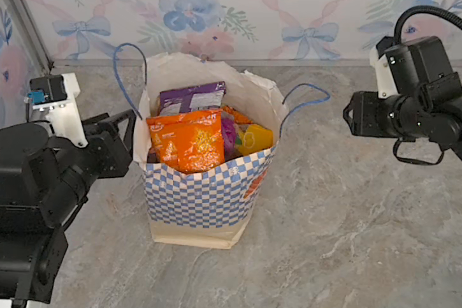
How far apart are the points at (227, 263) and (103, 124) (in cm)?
43.5
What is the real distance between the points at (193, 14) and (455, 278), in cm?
80.1
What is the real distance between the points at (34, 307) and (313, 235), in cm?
59.6
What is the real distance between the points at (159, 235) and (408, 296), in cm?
47.6
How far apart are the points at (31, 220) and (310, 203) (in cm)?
61.5
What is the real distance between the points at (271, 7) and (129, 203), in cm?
55.6
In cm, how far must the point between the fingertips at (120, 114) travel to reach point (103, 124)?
8.5
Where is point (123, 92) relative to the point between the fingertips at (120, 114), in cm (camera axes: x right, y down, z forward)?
-1.7, -3.4, 8.2
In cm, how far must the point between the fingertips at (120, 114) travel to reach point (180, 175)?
13.1
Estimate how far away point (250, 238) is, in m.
0.934
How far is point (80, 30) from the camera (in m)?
1.197
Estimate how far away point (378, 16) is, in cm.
116.3
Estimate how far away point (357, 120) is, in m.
0.698
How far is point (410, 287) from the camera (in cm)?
87.6
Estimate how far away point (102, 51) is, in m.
1.237
